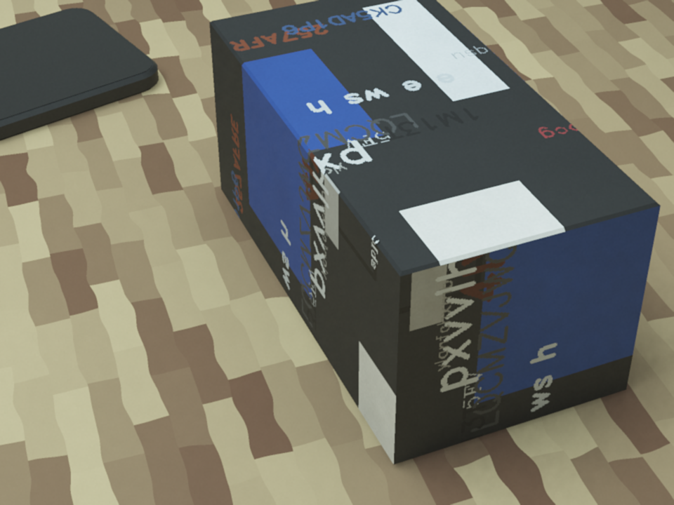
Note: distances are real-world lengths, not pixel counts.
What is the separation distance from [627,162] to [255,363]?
0.165m

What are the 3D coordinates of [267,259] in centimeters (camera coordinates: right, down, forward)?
(-2.2, 0.2, 40.4)

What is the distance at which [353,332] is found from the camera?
34.0 cm

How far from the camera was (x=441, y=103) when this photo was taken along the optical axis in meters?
0.358

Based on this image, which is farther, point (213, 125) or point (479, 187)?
point (213, 125)

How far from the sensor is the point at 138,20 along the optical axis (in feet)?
1.772

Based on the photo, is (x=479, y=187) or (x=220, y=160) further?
(x=220, y=160)

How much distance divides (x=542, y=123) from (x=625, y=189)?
0.036 m

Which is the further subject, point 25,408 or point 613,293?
point 25,408

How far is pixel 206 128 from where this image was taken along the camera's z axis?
471 mm

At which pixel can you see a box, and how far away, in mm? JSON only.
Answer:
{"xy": [429, 217], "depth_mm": 314}

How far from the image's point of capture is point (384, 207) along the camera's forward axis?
31.8cm

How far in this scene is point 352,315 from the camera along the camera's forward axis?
337 millimetres

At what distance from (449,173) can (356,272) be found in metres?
0.036

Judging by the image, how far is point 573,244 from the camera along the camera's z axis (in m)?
0.315

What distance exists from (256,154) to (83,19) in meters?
0.172

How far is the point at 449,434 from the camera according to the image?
13.31 inches

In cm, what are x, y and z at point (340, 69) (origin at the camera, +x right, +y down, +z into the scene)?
(0.1, -5.4, 37.4)
